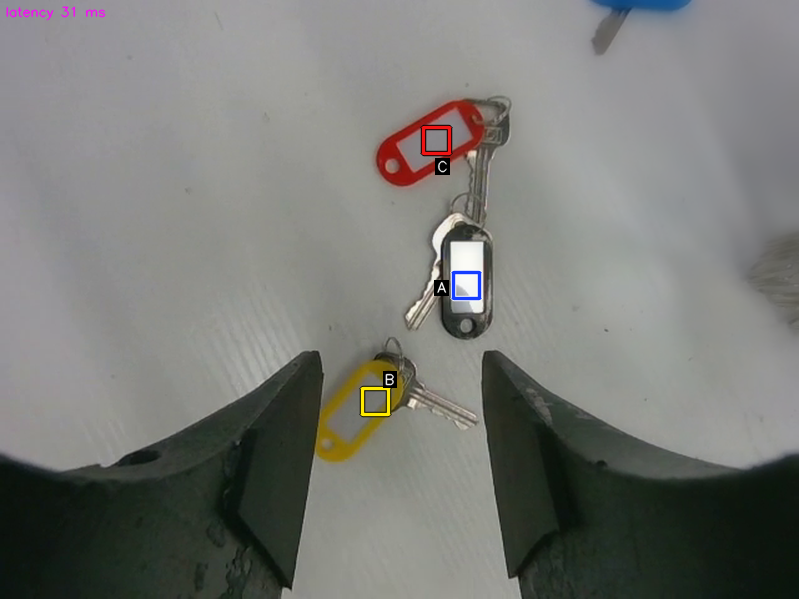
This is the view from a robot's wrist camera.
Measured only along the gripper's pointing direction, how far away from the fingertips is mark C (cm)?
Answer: ~10.0 cm
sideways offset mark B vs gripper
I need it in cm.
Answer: 1.1 cm left
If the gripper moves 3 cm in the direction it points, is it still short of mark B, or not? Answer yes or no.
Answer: no
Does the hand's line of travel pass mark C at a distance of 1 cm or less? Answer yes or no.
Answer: no
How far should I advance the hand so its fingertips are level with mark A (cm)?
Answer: ~5.5 cm
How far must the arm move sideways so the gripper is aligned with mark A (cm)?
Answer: 2.8 cm right
